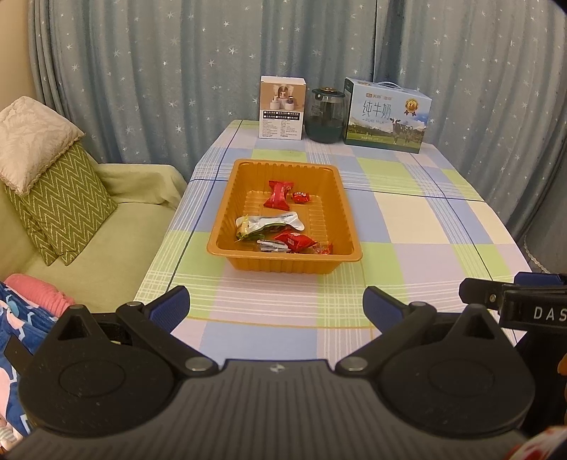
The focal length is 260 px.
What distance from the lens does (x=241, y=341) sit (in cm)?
31.8

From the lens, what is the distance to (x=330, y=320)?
0.348 meters

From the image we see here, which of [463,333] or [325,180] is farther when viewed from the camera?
[325,180]

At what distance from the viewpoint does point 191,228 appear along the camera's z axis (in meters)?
0.477

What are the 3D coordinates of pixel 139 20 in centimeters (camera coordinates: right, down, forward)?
(-55.8, -82.8, 72.4)

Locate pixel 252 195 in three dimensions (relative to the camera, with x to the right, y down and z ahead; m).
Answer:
(-0.051, -0.060, 0.559)

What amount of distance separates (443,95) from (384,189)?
2.069 feet

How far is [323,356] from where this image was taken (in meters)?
0.306

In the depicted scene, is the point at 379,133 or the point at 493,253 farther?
the point at 379,133

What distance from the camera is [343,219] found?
42.7cm

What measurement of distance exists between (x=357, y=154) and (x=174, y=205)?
737mm

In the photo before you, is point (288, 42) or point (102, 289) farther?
point (288, 42)

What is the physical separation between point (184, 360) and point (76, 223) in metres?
1.056

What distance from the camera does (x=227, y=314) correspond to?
0.347 meters

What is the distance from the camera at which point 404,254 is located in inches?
17.67

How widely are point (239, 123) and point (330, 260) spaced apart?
2.374 ft

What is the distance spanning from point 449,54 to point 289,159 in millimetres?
809

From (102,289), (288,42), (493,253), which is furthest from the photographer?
(288,42)

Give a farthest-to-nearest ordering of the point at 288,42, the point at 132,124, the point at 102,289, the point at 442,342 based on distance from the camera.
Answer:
1. the point at 132,124
2. the point at 288,42
3. the point at 102,289
4. the point at 442,342

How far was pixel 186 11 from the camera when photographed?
69.8 centimetres

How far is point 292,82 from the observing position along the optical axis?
0.696 metres

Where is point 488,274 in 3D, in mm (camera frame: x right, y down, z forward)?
(431, 102, 405)

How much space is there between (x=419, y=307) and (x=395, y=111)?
0.809 metres
